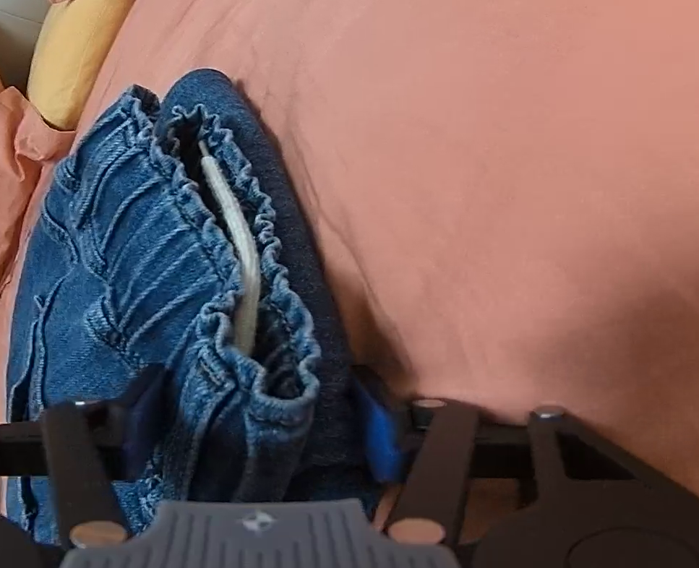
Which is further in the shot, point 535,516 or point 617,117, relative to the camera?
point 617,117

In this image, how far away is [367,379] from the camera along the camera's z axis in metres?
0.12

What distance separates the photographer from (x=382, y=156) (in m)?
0.15

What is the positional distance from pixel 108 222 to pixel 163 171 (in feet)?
0.09

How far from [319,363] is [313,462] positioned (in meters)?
0.02

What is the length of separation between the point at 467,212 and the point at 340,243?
0.133 ft

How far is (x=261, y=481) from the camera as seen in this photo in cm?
10.7

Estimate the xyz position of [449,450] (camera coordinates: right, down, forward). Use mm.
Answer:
(16, 26, 81)

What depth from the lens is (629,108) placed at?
94mm

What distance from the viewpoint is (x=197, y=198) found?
143 mm

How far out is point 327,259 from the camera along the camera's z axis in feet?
0.49

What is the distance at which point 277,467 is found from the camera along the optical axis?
0.348 feet

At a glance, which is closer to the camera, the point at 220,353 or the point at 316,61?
the point at 220,353

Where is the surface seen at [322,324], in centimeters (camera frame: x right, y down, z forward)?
(-0.6, 1.0, 12.7)

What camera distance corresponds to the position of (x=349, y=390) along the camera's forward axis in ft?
0.39

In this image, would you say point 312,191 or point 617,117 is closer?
point 617,117

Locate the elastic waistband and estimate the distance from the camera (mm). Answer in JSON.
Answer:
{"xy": [194, 255], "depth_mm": 137}
